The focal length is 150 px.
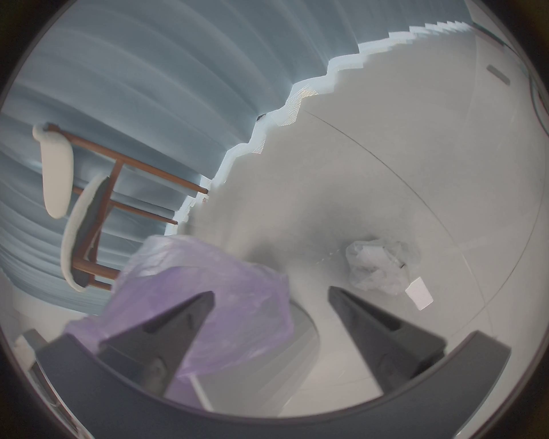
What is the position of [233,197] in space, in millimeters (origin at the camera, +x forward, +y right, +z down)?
(507, -144, -79)

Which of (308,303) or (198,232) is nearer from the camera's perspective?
(308,303)

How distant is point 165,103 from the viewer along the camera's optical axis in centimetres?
33.9

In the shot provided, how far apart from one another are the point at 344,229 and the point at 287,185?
18.6 centimetres

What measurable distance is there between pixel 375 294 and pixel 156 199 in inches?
36.00

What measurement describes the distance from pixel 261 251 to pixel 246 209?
5.71 inches

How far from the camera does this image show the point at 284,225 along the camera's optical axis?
1.143ft

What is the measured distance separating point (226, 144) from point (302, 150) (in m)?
0.344

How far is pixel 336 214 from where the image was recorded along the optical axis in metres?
0.281

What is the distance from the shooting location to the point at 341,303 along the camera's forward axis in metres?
0.079

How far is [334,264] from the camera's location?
10.12 inches

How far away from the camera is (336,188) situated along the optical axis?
29.6 centimetres

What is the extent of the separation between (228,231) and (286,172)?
0.259 meters

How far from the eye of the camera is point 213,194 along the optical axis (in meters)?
0.610

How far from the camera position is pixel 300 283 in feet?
0.935

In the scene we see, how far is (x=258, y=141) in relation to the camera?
1.715ft

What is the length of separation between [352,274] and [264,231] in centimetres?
23.3

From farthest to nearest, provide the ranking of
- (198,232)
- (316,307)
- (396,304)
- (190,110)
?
1. (198,232)
2. (190,110)
3. (316,307)
4. (396,304)

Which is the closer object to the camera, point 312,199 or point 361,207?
point 361,207

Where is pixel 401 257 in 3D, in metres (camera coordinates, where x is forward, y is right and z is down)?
(0.138, 0.149, 0.044)

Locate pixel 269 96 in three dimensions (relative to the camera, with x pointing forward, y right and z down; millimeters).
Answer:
(408, -16, -412)

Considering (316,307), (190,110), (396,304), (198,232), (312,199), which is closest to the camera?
(396,304)

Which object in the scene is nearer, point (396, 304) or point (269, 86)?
point (396, 304)
